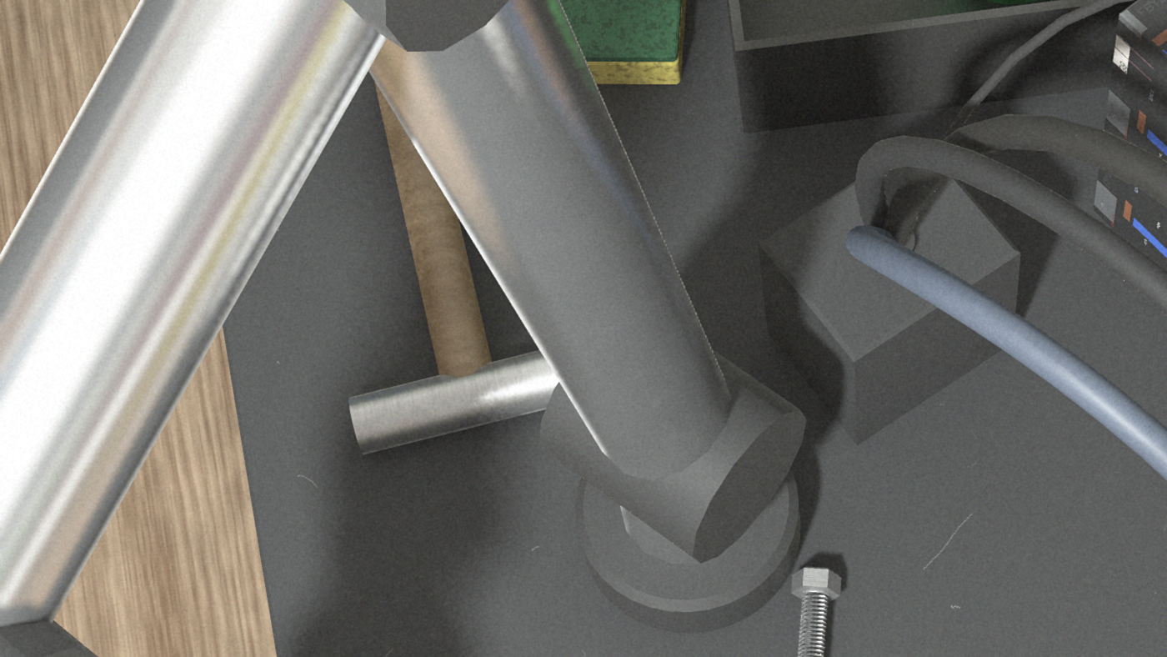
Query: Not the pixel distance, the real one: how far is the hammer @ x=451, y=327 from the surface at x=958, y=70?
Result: 0.27m.
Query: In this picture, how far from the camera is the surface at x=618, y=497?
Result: 1.10m.
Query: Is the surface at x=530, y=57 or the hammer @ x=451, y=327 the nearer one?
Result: The surface at x=530, y=57.
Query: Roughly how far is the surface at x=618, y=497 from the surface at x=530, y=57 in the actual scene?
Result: 0.38m.
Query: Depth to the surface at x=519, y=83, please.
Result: 0.75m.
